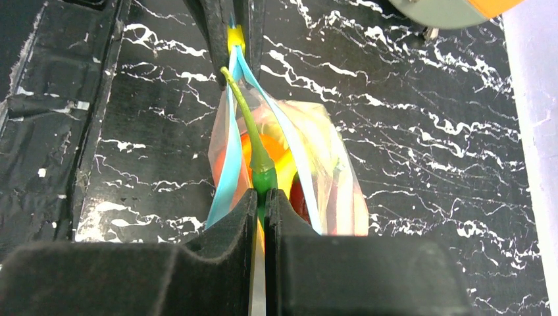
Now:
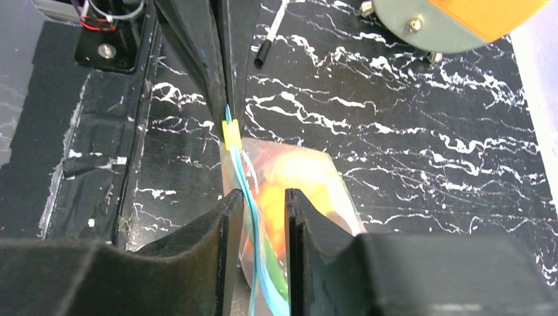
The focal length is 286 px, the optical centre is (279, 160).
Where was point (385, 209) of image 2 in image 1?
[371, 183]
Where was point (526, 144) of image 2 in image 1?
[509, 131]
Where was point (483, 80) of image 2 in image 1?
[474, 64]
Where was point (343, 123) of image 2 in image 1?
[333, 90]
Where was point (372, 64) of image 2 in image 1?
[367, 33]
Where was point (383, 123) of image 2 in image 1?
[374, 95]
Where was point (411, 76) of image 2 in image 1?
[405, 50]
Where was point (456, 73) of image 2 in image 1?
[449, 53]
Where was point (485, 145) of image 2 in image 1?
[471, 128]
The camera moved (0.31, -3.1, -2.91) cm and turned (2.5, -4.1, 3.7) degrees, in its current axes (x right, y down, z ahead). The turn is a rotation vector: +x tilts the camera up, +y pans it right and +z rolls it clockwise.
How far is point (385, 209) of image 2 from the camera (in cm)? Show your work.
Match in image 1: (371, 183)
Lens distortion: small
With the camera's turn undone = (371, 183) rotated by (-2.5, 4.1, -3.7) degrees = (396, 190)
Shift in y = 190 - 209 = -19 px
Pixels from centre = 190 - 160 = 30 px
Depth = (focal length * move down - pixels from centre * move ahead) / shift = (286 * (-3.1) - 30 * (-2.91)) / (-19) = (-886.6 - (-87.3)) / (-19) = -799.3 / (-19) = 42.1 cm
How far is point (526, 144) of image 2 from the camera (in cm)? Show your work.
Match in image 1: (509, 131)
Lens distortion: small
With the camera's turn undone = (509, 131) rotated by (-2.5, 4.1, -3.7) degrees = (541, 126)
Shift in y = 126 - 144 = -18 px
Pixels from centre = 126 - 160 = -34 px
Depth = (focal length * move down - pixels from centre * move ahead) / shift = (286 * (-3.1) - (-34) * (-2.91)) / (-18) = (-886.6 - 98.94) / (-18) = -985.54 / (-18) = 54.8 cm
